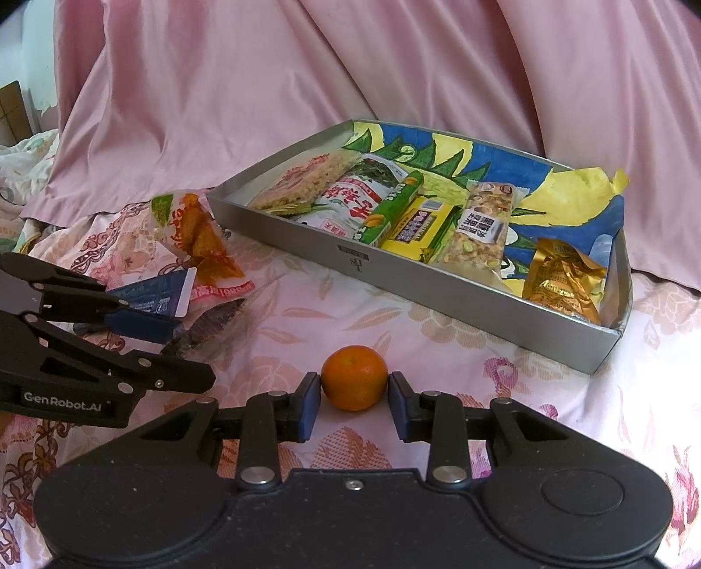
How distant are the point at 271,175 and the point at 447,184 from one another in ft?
0.646

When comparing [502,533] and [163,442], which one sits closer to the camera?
[502,533]

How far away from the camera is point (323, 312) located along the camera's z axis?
213mm

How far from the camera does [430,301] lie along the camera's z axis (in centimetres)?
19.9

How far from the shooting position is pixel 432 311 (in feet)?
0.662

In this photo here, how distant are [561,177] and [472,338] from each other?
9.98 inches

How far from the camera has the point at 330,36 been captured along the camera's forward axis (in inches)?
12.42

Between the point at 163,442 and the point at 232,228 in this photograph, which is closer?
the point at 163,442

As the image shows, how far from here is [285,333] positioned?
0.665 ft

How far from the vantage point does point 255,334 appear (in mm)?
204

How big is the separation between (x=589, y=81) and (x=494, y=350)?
0.307 m

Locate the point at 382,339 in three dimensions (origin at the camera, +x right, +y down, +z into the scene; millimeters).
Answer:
(17, 22, 193)

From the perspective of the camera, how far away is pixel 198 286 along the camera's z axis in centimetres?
23.0

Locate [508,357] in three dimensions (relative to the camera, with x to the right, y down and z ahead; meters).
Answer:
(0.088, 0.032, 0.171)

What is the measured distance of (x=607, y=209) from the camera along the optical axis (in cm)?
23.6

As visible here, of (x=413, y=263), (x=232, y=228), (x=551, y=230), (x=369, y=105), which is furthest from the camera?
(x=369, y=105)

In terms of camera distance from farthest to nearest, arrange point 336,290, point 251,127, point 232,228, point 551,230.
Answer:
point 251,127 > point 232,228 > point 551,230 > point 336,290

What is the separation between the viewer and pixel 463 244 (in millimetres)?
198

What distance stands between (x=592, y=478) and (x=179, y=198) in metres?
0.298

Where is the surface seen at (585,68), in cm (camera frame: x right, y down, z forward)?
(23.8, -24.0, 20.5)

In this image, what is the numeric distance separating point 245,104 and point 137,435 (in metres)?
0.508

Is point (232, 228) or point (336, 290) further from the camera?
point (232, 228)

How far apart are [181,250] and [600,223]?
383mm
